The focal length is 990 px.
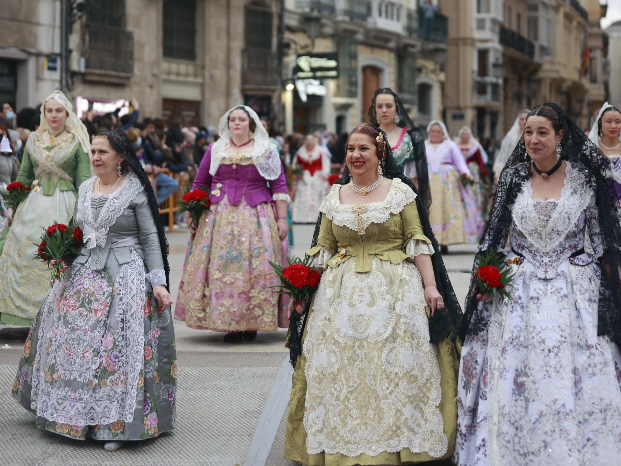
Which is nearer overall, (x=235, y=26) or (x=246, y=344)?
(x=246, y=344)

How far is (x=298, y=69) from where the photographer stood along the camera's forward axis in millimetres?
26643

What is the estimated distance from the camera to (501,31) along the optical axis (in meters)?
44.5

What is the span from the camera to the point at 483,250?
15.7ft

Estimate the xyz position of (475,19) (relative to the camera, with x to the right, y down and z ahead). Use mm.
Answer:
(7192, -9295, 43120)

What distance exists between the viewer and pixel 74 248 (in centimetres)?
548

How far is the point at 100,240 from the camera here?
5385 mm

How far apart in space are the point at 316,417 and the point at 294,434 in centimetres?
24

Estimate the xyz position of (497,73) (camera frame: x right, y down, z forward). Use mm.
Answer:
(8146, -6943, 43084)

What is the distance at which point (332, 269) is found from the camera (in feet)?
16.0

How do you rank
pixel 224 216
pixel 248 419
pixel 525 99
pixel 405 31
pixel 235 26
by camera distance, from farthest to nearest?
1. pixel 525 99
2. pixel 405 31
3. pixel 235 26
4. pixel 224 216
5. pixel 248 419

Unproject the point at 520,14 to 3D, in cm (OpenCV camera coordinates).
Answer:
(1073, -1118, 5060)

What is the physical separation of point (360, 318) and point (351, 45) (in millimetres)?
27920

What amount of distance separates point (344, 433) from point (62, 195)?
3983 mm

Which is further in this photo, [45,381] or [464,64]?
[464,64]

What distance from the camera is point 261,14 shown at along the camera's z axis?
84.5 ft

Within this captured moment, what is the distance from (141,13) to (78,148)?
14412 mm

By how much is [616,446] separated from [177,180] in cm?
1234

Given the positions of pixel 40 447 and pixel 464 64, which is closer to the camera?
pixel 40 447

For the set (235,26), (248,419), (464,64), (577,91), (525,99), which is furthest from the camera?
(577,91)

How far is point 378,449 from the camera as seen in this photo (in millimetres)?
4498

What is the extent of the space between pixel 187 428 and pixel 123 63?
15.9 m

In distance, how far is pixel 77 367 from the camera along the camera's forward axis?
5.19 m
